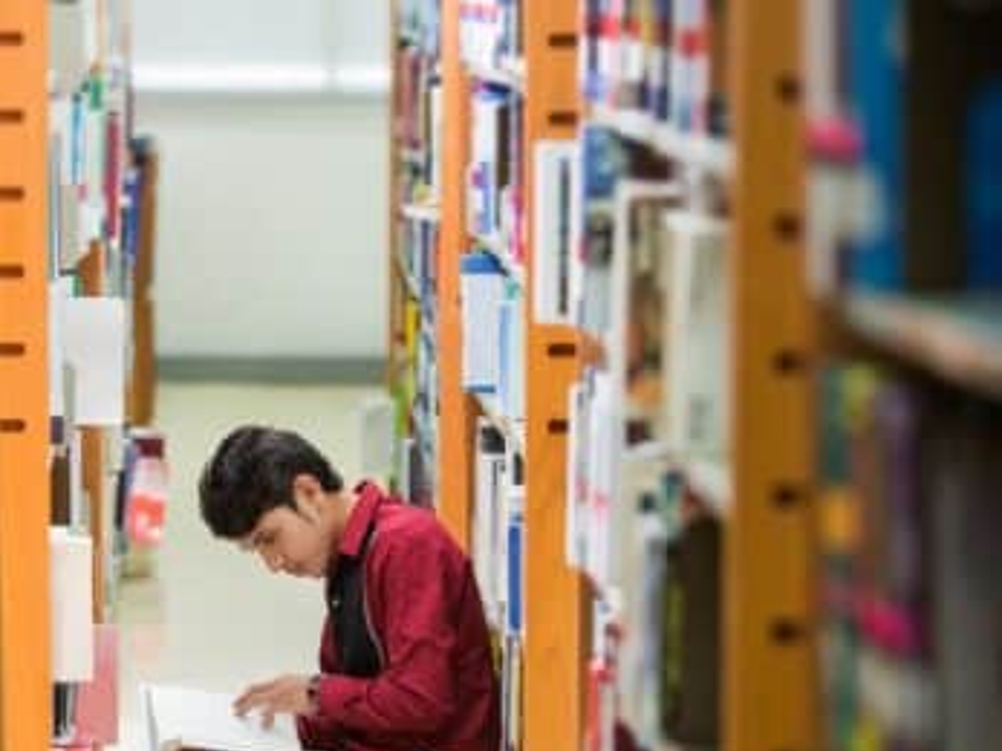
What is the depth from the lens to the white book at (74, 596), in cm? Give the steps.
Edges: (69, 528), (72, 684)
Actual size across the line of sight ≈ 25.9 cm
Size in pixels = sqrt((72 - 69)^2 + (684 - 528)^2) = 156 px
Focal length ≈ 4670 px
Depth = focal length * actual size / size in pixels = 4670 * 25.9 / 156 = 775.3 cm
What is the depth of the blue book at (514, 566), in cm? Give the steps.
Edges: (515, 516), (514, 632)
Actual size across the line of sight ≈ 19.7 cm
Size in pixels = sqrt((515 - 514)^2 + (632 - 516)^2) = 116 px
Depth = focal length * actual size / size in pixels = 4670 * 19.7 / 116 = 793.1 cm
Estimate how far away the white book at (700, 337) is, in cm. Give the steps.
Edges: (697, 213), (695, 454)
Actual size across the line of sight ≈ 24.3 cm
Size in pixels = sqrt((697 - 695)^2 + (454 - 213)^2) = 241 px
Depth = focal length * actual size / size in pixels = 4670 * 24.3 / 241 = 470.9 cm
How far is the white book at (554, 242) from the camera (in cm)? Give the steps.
Edges: (557, 140), (553, 322)
Actual size across the line of sight ≈ 26.8 cm
Size in pixels = sqrt((557 - 553)^2 + (322 - 140)^2) = 182 px
Depth = focal length * actual size / size in pixels = 4670 * 26.8 / 182 = 687.7 cm
